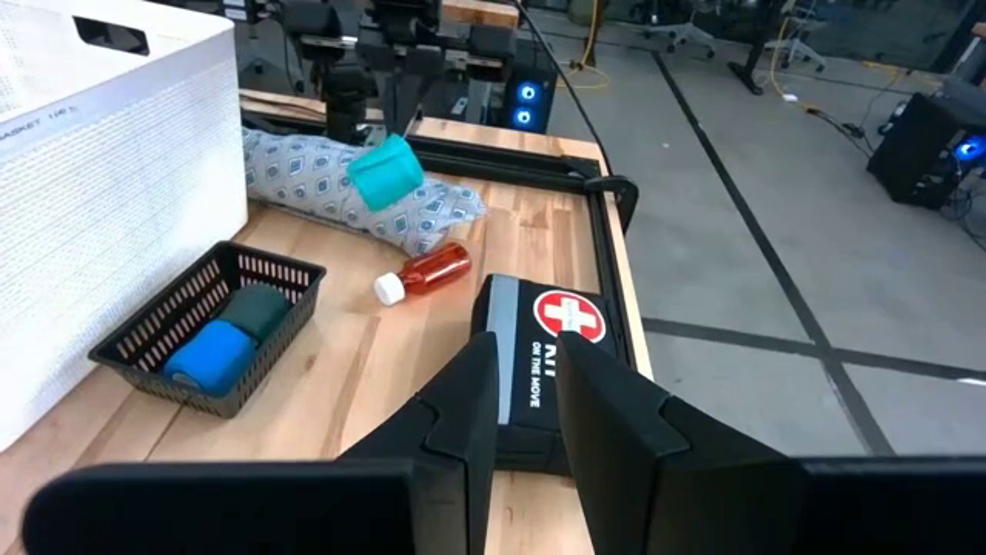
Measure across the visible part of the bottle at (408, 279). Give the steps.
Real span: about 10.6 cm
Edge pixels: (376, 293), (467, 255)
Span in the image = sqrt((467 - 376)^2 + (293 - 255)^2) = 99 px
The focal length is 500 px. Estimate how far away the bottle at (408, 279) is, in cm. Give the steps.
Distance from the camera = focal length * real span / span in the image = 500 * 10.6 / 99 = 53.5 cm
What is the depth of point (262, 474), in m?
0.035
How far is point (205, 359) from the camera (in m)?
0.382
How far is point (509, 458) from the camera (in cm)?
37.7
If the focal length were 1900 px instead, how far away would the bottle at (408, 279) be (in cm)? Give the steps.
Distance from the camera = focal length * real span / span in the image = 1900 * 10.6 / 99 = 203.4 cm
